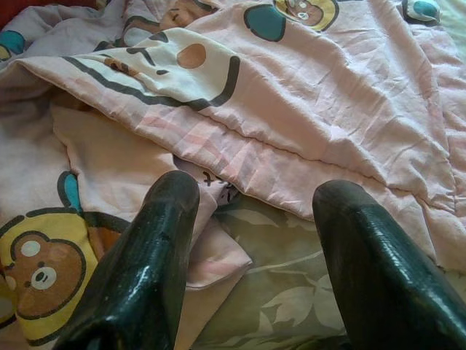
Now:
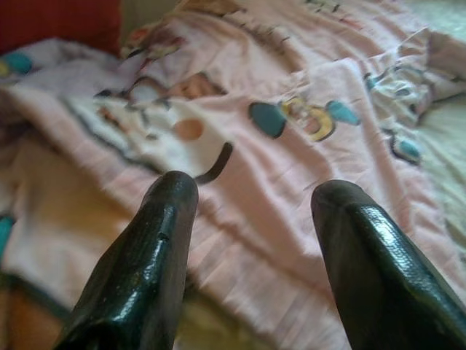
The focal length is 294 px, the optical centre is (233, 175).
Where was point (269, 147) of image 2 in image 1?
[274, 51]
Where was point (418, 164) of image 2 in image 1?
[436, 23]
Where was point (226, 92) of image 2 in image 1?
[216, 7]
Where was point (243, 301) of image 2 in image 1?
[285, 194]
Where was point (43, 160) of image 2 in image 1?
[77, 120]
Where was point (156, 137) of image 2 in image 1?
[165, 71]
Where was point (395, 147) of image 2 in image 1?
[408, 12]
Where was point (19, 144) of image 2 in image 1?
[51, 111]
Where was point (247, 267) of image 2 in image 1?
[281, 166]
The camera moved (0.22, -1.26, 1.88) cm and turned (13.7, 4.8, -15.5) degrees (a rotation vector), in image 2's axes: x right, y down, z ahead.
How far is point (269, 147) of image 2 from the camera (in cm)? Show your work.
In image 1: (274, 51)
Lens distortion: small
With the camera's turn undone = (274, 51) rotated by (-13.7, -4.8, 15.5) degrees = (268, 139)
Shift in y = 139 - 147 = -8 px, too small to triangulate
Depth ≈ 32.1 cm
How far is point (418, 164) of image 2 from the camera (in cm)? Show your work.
In image 1: (436, 23)
Lens distortion: small
With the camera's turn undone = (436, 23) rotated by (-13.7, -4.8, 15.5) degrees = (410, 156)
Shift in x = 410 - 418 = -8 px, too small to triangulate
Depth ≈ 37.4 cm
